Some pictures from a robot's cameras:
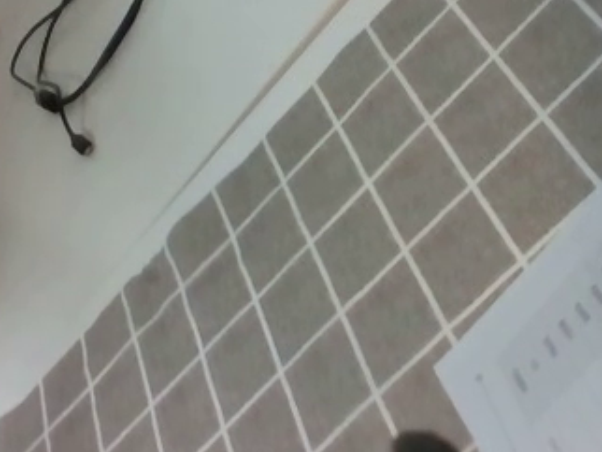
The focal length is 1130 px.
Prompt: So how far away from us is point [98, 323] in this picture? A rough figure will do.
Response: I'd say 648 mm.

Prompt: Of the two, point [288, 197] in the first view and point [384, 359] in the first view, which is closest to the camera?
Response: point [384, 359] in the first view

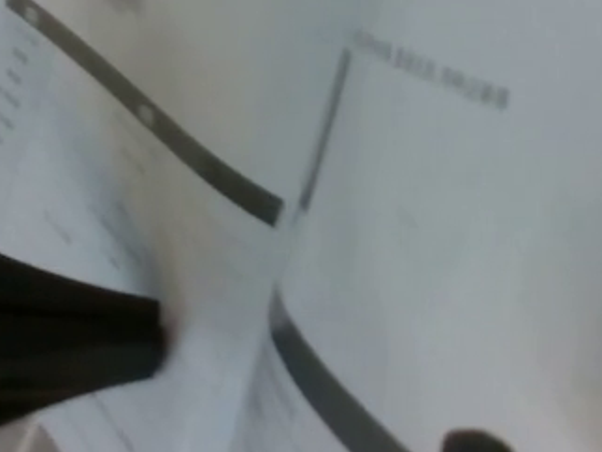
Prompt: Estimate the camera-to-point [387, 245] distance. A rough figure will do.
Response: The camera is 251 mm from point [387, 245].

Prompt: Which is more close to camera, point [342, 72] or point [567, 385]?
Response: Point [567, 385], by the look of it.

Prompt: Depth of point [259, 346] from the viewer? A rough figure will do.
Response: Its depth is about 283 mm.

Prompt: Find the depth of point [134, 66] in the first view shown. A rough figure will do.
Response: Roughly 771 mm from the viewpoint.

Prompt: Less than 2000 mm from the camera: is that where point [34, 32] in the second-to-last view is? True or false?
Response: True.

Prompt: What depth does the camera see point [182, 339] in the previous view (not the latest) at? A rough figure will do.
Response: About 579 mm.

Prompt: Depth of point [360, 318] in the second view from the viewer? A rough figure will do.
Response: It's roughly 255 mm from the lens.

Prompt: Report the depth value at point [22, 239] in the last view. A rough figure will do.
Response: I'd estimate 390 mm.

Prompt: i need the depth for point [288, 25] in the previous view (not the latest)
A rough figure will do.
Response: About 643 mm from the camera.

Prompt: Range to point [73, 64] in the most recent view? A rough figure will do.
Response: It's 373 mm away.

